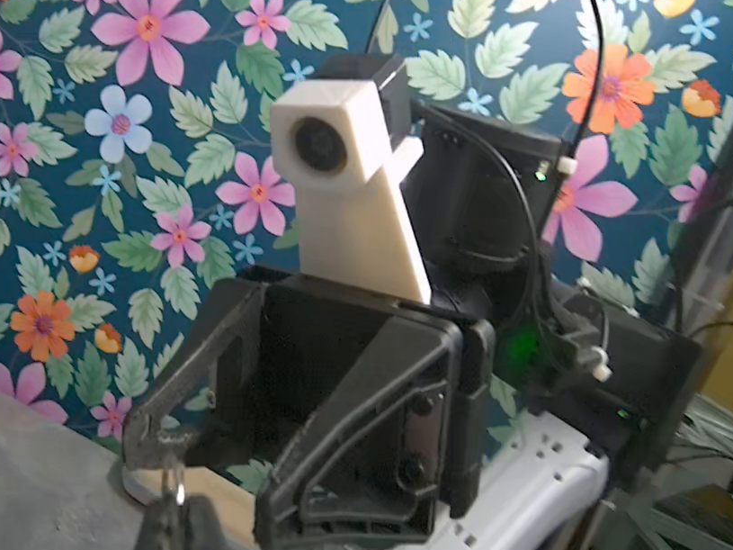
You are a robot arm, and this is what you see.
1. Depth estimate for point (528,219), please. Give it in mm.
Its depth is about 305 mm.
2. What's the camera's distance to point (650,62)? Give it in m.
About 0.73 m from the camera.
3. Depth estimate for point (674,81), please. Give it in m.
0.73 m or so.
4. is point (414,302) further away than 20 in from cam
No
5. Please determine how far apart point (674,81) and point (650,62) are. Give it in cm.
Around 3 cm, point to point.
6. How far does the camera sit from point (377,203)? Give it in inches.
It's 9 in away.
